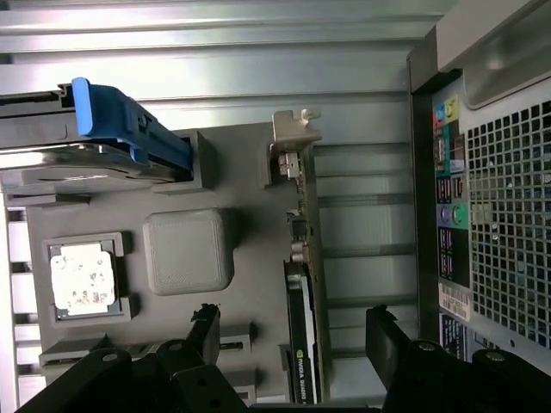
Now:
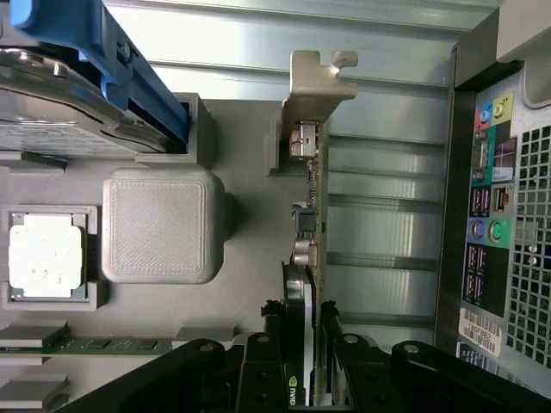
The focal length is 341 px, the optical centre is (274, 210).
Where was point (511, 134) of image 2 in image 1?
[460, 131]
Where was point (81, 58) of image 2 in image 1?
[118, 141]
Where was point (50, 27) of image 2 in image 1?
[102, 134]
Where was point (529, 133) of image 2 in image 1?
[472, 131]
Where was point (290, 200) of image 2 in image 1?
[284, 208]
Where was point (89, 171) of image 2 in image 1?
[108, 203]
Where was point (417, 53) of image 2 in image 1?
[379, 65]
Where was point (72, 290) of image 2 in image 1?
[108, 306]
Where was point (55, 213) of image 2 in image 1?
[86, 242]
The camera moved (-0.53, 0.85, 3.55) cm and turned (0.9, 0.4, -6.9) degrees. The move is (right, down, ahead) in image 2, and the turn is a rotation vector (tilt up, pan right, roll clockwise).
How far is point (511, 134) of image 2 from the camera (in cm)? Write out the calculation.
In image 1: (460, 131)
Lens distortion: small
With the camera's turn undone = (460, 131) rotated by (-0.9, -0.4, 6.9) degrees = (464, 159)
Parallax in x = 464 - 511 = -47 px
Pixels from centre = 464 - 274 = 190 px
Depth = (focal length * move right - pixels from centre * move ahead) / parallax = (341 * (-0.53) - 190 * 3.55) / (-47) = (-180.73 - 674.5) / (-47) = -855.23 / (-47) = 18.2 cm
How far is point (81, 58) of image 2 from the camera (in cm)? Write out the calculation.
In image 1: (118, 141)
Lens distortion: small
With the camera's turn undone = (118, 141) rotated by (-0.9, -0.4, 6.9) degrees = (125, 128)
Parallax in y = 128 - 58 = 70 px
Pixels from centre = 128 - 210 = -82 px
Depth = (focal length * move down - pixels from centre * move ahead) / parallax = (341 * 0.85 - (-82) * 3.55) / 70 = (289.85 - (-291.1)) / 70 = 580.95 / 70 = 8.3 cm
